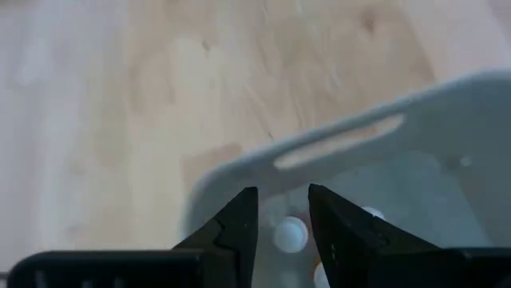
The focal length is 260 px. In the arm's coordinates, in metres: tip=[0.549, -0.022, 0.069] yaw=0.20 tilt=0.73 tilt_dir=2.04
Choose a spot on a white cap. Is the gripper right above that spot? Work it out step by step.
White cap: pixel (289, 234)
Going straight down, the gripper lands at: (296, 207)
Error right in the image ≈ -0.005 m
Error up in the image ≈ -0.016 m
Image right, in the arm's axes = (cos(yaw), sin(yaw)) = (cos(0.20), sin(0.20)) = (0.980, 0.199)
Image up, in the arm's axes = (-sin(yaw), cos(yaw)) = (-0.199, 0.980)
Move = error right · image right + error up · image up = -0.005 · (0.980, 0.199) + (-0.016) · (-0.199, 0.980) = (-0.002, -0.017) m
Goal = tip + move = (0.549, -0.022) + (-0.002, -0.017) = (0.547, -0.039) m
Distance to move = √((-0.002)² + (-0.017)²) = 0.017 m
Lined up (within 0.02 m)? 0.017 < 0.02, so yes
